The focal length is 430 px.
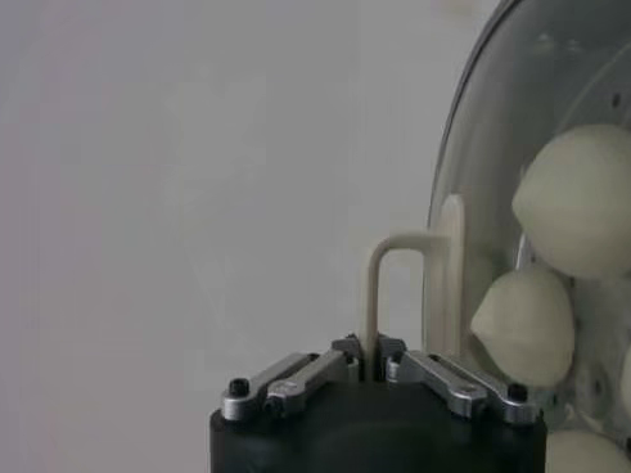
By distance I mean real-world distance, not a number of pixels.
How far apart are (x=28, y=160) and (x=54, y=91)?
0.09m

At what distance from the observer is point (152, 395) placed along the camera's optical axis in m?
0.54

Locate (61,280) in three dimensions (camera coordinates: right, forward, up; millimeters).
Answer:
(-306, 534, -54)

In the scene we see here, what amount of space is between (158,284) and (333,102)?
1.029 feet

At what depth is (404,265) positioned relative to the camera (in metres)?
0.54

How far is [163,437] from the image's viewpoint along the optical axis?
0.53 m

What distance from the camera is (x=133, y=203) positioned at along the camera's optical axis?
53.8cm

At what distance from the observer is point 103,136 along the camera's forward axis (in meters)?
0.53

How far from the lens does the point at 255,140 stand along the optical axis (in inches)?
20.78

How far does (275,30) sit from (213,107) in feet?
0.40

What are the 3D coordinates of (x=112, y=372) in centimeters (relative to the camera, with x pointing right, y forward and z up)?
(-25.0, 54.0, -16.8)

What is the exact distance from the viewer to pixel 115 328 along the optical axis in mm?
540

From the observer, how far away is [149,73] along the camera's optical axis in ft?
1.75

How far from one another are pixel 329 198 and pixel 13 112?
0.39m
